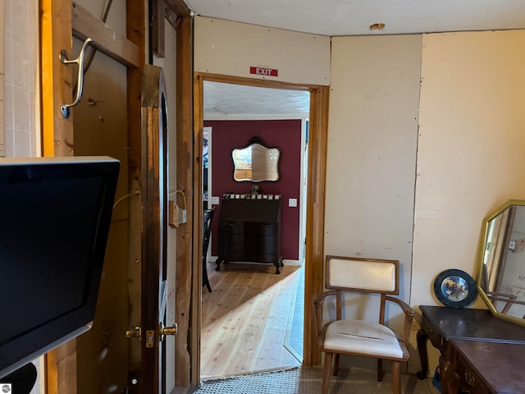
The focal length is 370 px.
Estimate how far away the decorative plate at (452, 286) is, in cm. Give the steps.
Endpoints: (433, 289), (477, 289)
Actual span ≈ 29.4 cm
Apparent span = 477 - 433 = 44 px
Depth = focal length · actual span / apparent span = 370 · 29.4 / 44 = 247.2 cm
